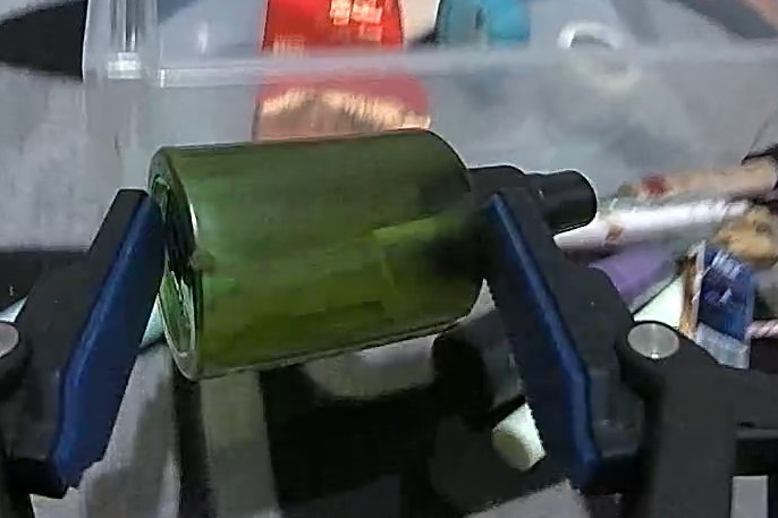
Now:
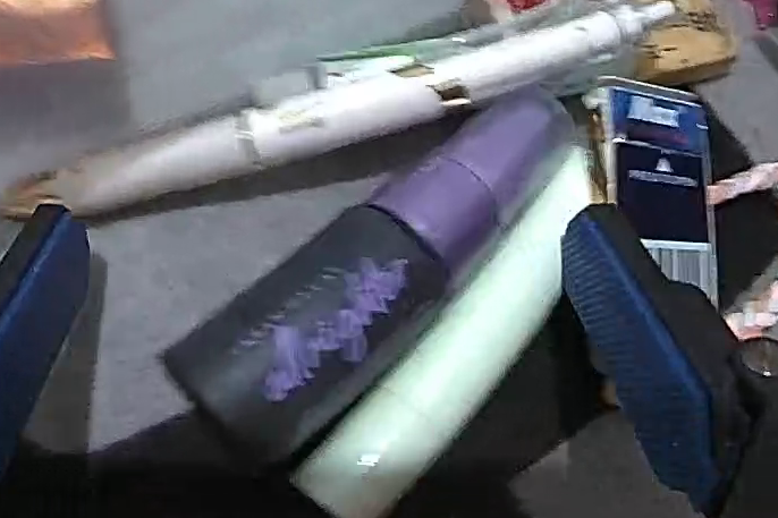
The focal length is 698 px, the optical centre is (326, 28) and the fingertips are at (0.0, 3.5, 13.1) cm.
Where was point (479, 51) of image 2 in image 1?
[629, 210]
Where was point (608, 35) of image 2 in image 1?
[705, 218]
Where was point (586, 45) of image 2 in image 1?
[692, 221]
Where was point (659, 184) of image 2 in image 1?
[722, 307]
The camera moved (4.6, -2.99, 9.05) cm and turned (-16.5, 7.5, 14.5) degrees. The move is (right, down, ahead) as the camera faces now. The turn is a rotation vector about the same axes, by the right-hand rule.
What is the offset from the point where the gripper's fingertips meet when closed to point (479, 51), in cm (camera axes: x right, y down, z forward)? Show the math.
In image 1: (629, 210)
Lens distortion: too large to triangulate
Depth: about 13.4 cm
Right of the camera = (x - centre x) * depth / focal length = (479 - 326) * 13.4 / 698 = 2.9 cm
Down from the camera = (y - centre y) * depth / focal length = (51 - 28) * 13.4 / 698 = 0.4 cm
From the fingertips = (right, down, depth) - fingertips = (2.9, 0.4, 13.4) - (0.0, 3.5, 13.1) = (2.9, -3.1, 0.3) cm
If I closed now, would that point be between the fingertips? no
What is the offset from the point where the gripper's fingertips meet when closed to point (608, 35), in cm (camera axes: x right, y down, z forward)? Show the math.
In image 1: (705, 218)
Lens distortion: too large to triangulate
Depth: about 13.2 cm
Right of the camera: about 5.7 cm
Down from the camera: about 0.1 cm
From the fingertips = (right, down, depth) - fingertips = (5.7, 0.1, 13.2) - (0.0, 3.5, 13.1) = (5.7, -3.4, 0.1) cm
If I closed now, would that point be between the fingertips? no
